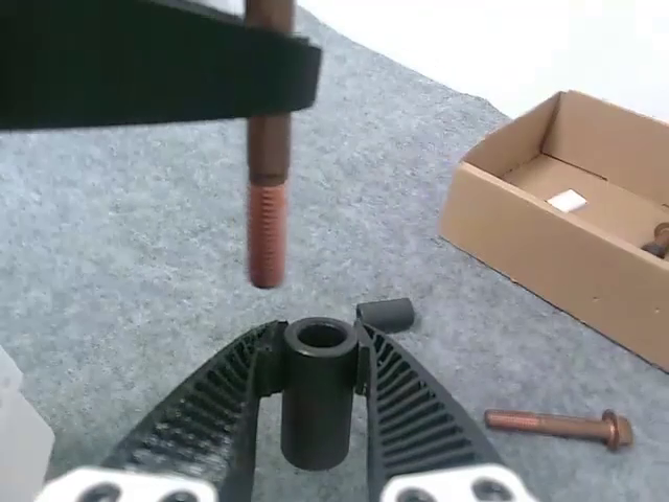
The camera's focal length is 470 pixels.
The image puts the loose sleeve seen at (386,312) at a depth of 29.2 cm.
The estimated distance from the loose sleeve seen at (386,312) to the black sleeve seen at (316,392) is 17.3 cm.
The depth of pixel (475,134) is 48.2 cm.
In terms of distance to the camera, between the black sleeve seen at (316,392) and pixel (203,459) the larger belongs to the black sleeve seen at (316,392).
